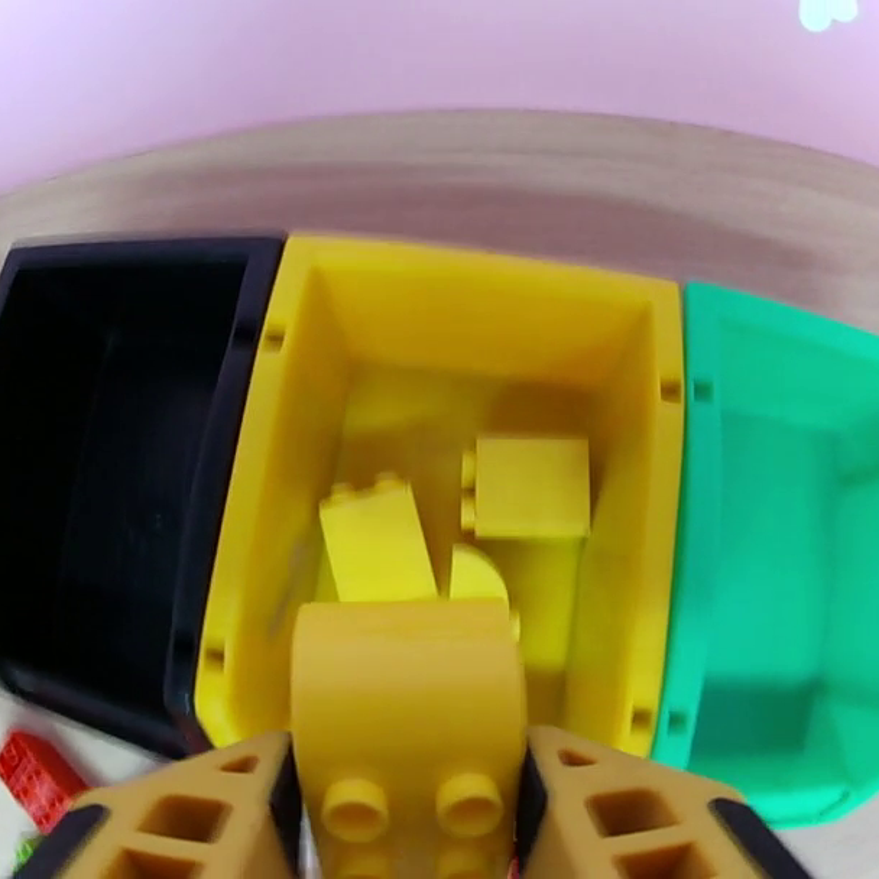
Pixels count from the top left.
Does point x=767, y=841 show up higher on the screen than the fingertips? No.
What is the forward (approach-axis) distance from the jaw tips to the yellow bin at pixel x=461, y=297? About 12.3 cm.
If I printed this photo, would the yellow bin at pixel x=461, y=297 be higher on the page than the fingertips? Yes.
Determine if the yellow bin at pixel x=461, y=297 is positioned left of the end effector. No.
